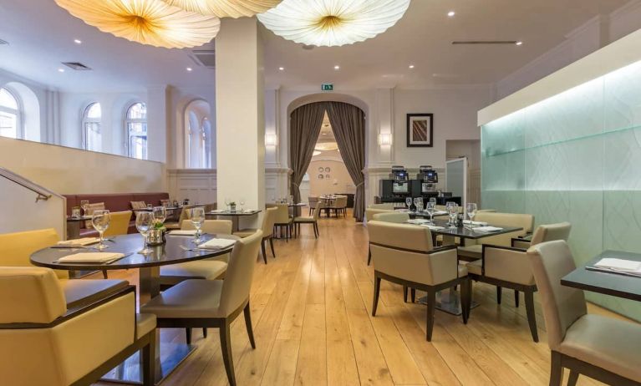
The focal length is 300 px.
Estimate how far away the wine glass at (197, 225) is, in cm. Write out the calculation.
Opposite edges: (197, 206), (197, 244)
Actual size: about 26.4 cm
Size in the image = 244 - 206 = 38 px
Depth = focal length * actual size / size in the image = 300 * 26.4 / 38 = 208.4 cm
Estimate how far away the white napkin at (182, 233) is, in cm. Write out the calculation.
Opposite edges: (167, 232), (195, 233)
Actual size: about 21.6 cm
Size in the image = sqrt((195 - 167)^2 + (233 - 232)^2) = 28 px
Depth = focal length * actual size / size in the image = 300 * 21.6 / 28 = 231.4 cm
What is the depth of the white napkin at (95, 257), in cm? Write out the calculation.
Opposite edges: (60, 257), (122, 257)
Actual size: about 32.1 cm
Size in the image = 122 - 60 = 62 px
Depth = focal length * actual size / size in the image = 300 * 32.1 / 62 = 155.3 cm
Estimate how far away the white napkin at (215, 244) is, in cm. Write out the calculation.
Opposite edges: (198, 245), (235, 242)
Actual size: about 23.1 cm
Size in the image = sqrt((235 - 198)^2 + (245 - 242)^2) = 37 px
Depth = focal length * actual size / size in the image = 300 * 23.1 / 37 = 187.3 cm
